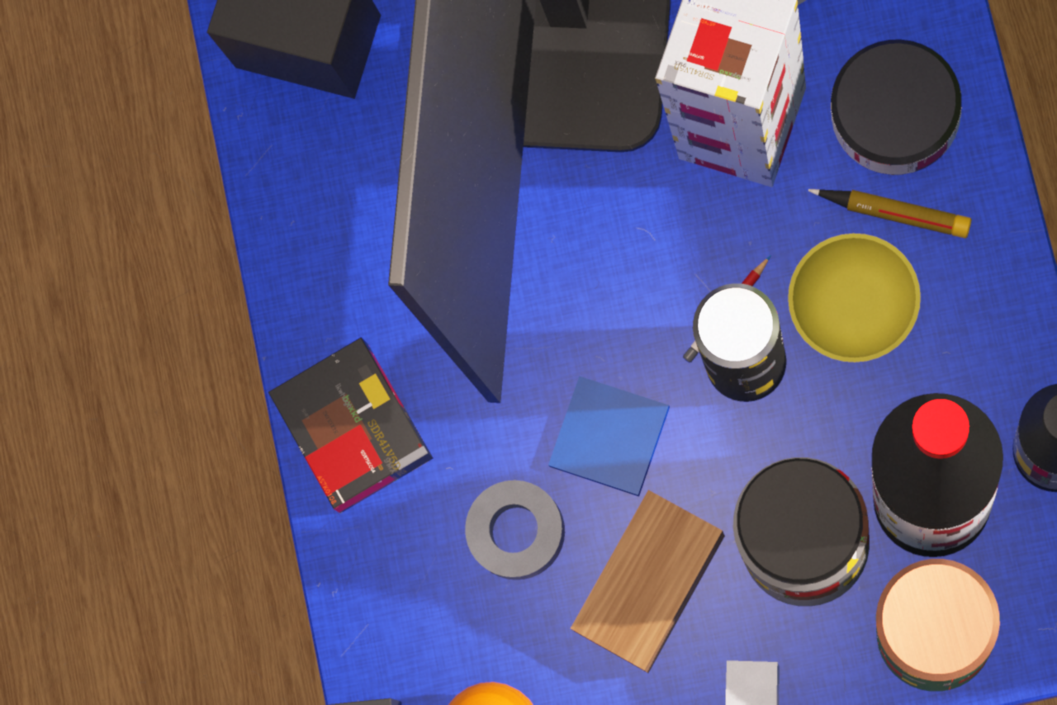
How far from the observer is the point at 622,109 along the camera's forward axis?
1.868 meters

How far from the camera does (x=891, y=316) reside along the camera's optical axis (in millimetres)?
1824

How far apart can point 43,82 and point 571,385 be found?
124.1 cm

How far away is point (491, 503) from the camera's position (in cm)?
182.1

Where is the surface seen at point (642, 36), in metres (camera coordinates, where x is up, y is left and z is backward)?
(0.212, -0.077, -1.875)

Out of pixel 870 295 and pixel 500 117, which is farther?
pixel 870 295

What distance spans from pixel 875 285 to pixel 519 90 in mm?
271

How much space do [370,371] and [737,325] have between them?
270 millimetres

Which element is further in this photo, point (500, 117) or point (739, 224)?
point (739, 224)

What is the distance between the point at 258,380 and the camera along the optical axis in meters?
2.837

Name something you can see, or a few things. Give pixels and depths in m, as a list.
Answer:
- bowl [854,297]: 1.831 m
- can [740,342]: 1.703 m

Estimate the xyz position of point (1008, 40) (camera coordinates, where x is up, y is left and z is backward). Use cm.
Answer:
(31.4, -48.2, -280.3)

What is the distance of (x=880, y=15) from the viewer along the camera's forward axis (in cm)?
186.8

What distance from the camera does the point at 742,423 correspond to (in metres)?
1.829

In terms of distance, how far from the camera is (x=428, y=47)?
4.756ft

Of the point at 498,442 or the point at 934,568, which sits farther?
the point at 498,442

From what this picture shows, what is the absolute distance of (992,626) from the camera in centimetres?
167.7

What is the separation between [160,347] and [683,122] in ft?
3.941
